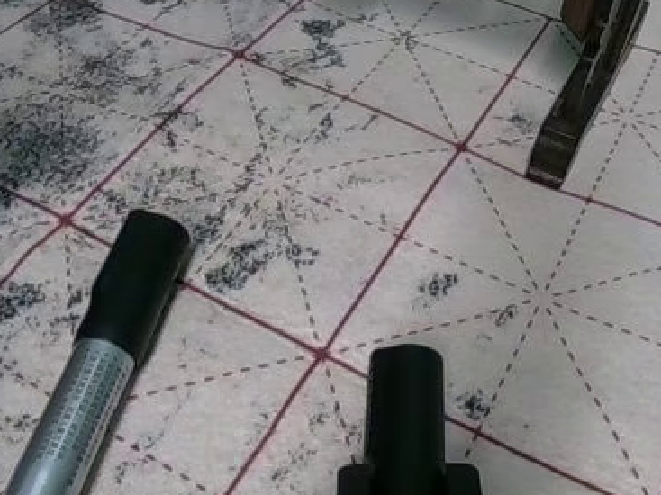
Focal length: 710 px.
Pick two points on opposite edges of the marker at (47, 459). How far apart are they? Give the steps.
Physical span: about 1.6 cm
Edges: (25, 450), (86, 477)
Span in pixels = sqrt((86 - 25)^2 + (477 - 450)^2) = 67 px
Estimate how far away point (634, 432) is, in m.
0.191
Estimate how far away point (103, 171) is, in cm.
24.3
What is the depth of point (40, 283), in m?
0.215
